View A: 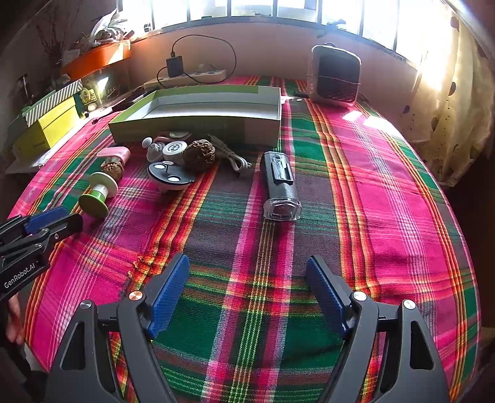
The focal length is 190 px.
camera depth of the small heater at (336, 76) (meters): 0.279
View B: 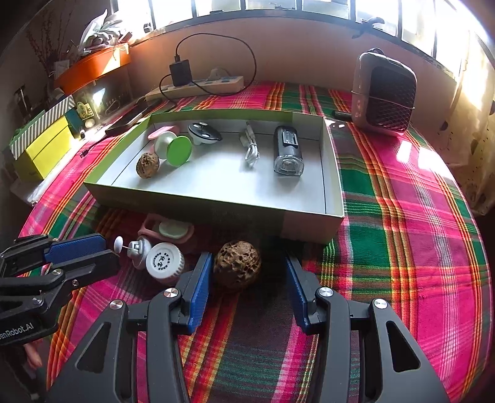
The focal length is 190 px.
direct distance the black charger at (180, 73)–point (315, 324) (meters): 0.516
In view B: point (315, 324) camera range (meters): 0.063
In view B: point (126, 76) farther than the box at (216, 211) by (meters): 0.288
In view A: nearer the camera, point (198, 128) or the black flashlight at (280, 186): black flashlight at (280, 186)
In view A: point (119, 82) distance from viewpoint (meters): 0.456
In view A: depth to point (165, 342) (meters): 0.085
